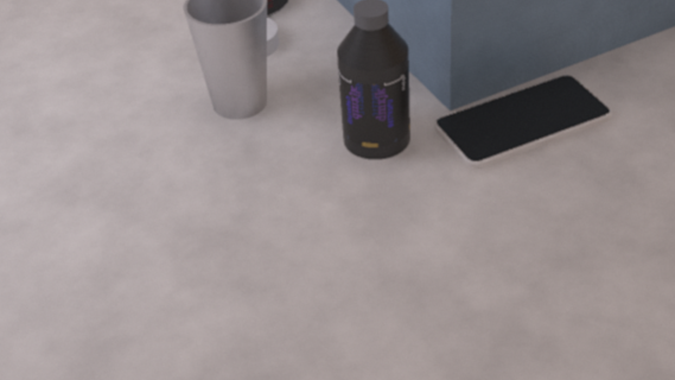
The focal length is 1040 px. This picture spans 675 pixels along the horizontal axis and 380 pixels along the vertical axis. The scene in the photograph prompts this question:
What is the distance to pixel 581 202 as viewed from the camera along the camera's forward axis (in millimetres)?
891

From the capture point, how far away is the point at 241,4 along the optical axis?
0.988m

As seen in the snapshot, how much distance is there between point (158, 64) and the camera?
1085mm

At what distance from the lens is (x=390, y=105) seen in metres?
0.912

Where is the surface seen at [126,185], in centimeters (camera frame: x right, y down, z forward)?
(-19.0, -0.4, 94.4)

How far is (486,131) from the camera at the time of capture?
0.958 meters

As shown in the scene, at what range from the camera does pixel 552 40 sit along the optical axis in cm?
100.7

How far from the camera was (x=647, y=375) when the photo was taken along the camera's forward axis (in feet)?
2.463

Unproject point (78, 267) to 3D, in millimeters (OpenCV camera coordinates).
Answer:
(-214, 64, 870)

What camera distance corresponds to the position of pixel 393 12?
1.035m

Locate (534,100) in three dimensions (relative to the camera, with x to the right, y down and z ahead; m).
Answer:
(0.190, -0.086, 0.989)

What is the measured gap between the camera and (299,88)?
1.040 metres
